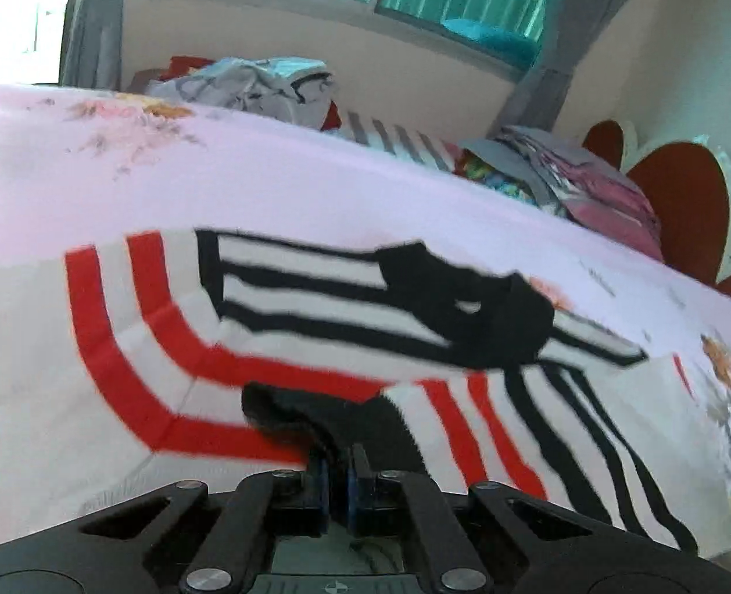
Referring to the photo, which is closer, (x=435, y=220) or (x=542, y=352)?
(x=542, y=352)

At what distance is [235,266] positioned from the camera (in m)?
0.253

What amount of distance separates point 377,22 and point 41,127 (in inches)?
63.03

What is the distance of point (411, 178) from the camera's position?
1.579 feet

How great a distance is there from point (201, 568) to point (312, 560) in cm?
9.3

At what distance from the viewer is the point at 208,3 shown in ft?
4.479

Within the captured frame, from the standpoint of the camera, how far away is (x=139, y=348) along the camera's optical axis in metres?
0.185

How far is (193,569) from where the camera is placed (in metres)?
0.056

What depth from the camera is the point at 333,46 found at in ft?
5.119

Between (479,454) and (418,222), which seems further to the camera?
(418,222)

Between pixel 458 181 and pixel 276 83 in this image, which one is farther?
pixel 276 83

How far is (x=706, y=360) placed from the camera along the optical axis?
45.3 centimetres

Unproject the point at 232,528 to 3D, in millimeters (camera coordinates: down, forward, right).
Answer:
(43, 70, -25)

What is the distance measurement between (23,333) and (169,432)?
0.098 metres

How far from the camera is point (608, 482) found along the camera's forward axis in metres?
0.224

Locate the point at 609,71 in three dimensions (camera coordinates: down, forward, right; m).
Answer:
(-1.127, 1.664, 1.184)

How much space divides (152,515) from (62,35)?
2075 mm

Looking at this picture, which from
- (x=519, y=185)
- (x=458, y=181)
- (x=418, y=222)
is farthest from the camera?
(x=519, y=185)

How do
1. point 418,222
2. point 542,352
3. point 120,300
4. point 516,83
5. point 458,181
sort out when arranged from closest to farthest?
point 120,300 → point 542,352 → point 418,222 → point 458,181 → point 516,83

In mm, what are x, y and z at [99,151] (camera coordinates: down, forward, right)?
(-136, 316, -229)

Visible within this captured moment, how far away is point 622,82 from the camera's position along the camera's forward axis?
5.540 feet

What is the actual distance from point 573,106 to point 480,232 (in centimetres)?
181.2

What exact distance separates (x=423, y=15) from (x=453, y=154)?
802mm
